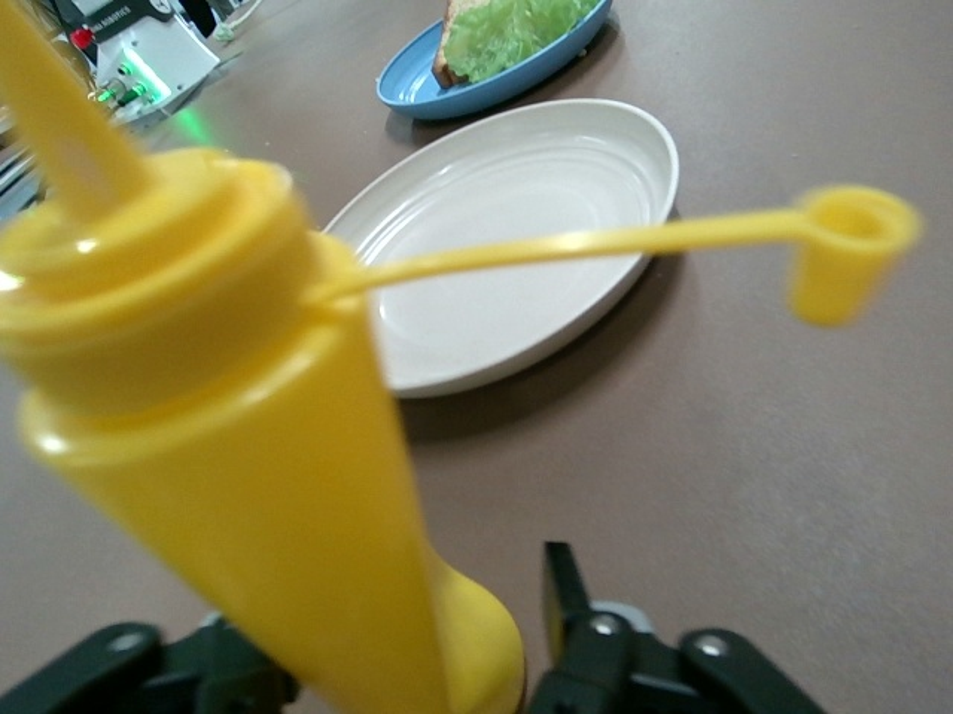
Operator: How far back from the lens is the yellow bottle at (x=213, y=408) in millimetres?
Robot: It's about 65 millimetres away.
Operator: Work out how the tool tip must move in its own frame to touch the blue plate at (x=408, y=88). I need it in millimetres.
Robot: It needs 47 millimetres to the left, 250 millimetres up and 353 millimetres forward.
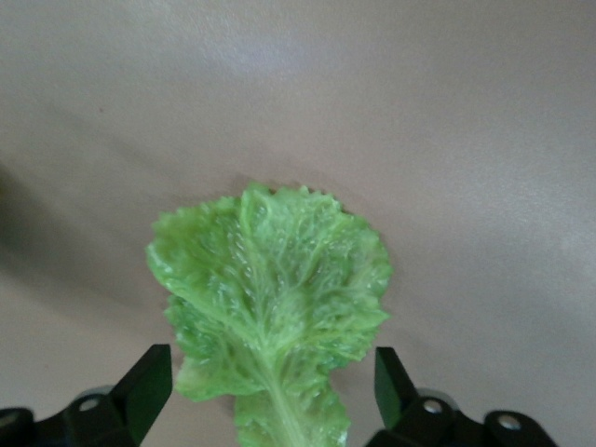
Operator: How far back from the lens is the lettuce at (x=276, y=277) in millimetres?
Robot: It's about 167 millimetres away.
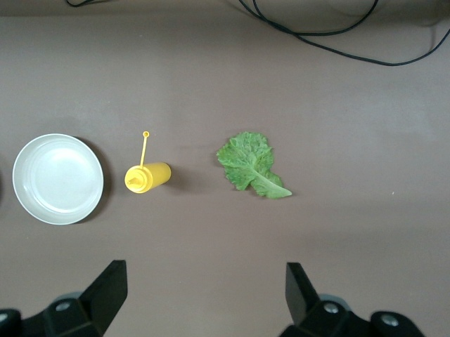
Operator: How far back from the lens is the yellow squeeze bottle in millimetres?
Robot: It's about 449 millimetres away.
